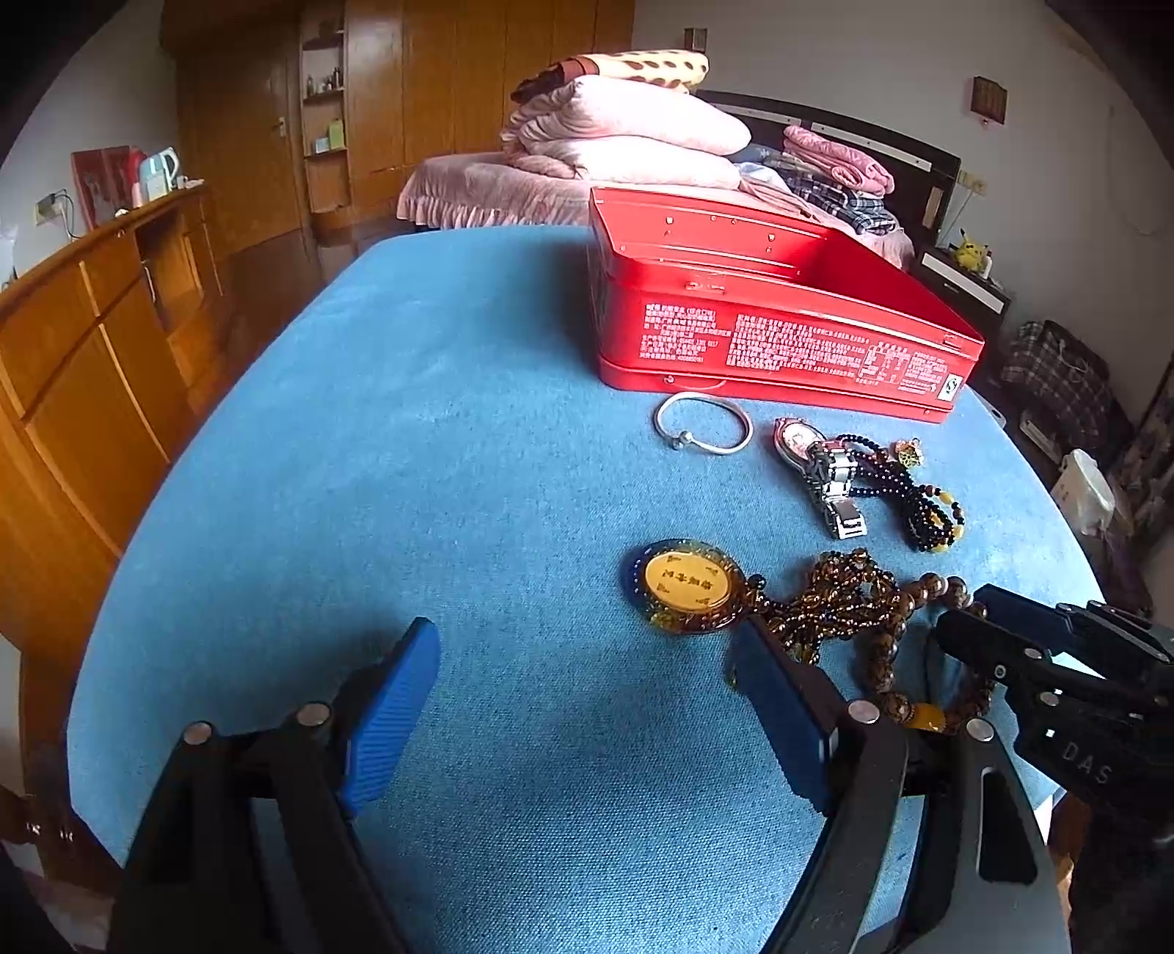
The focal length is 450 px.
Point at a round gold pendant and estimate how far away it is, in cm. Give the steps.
Pixel: (682, 584)
Edges: (627, 586), (746, 586)
Size in pixels = 746 - 627 = 119 px
True size: about 4.0 cm
Distance from the camera = focal length * true size / size in pixels = 450 * 4.0 / 119 = 15.1 cm
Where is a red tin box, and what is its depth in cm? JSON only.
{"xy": [706, 296], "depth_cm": 18.1}
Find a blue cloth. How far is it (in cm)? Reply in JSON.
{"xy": [430, 448], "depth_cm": 18.5}
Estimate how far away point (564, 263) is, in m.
0.346
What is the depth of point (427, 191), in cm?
158.5
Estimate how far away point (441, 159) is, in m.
1.555
